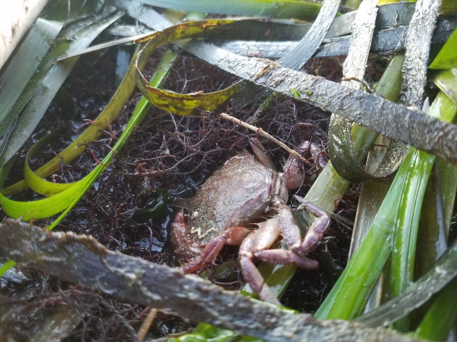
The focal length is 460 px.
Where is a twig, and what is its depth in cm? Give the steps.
Location: (267, 136)
Edges: (223, 112), (313, 165)
Size in the image = √((313 - 223)² + (165 - 112)²) = 104 px
Actual size ≈ 3.7 cm
Distance from the camera = focal length · actual size / size in the image = 460 · 3.7 / 104 = 16.4 cm
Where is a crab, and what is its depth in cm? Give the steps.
Location: (239, 211)
Edges: (171, 233), (324, 211)
Size in the image = √((324 - 171)² + (233 - 211)²) = 155 px
Actual size ≈ 5.2 cm
Distance from the camera = focal length · actual size / size in the image = 460 · 5.2 / 155 = 15.4 cm
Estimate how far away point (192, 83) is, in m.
0.191
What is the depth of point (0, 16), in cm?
15.8
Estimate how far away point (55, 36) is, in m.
0.179
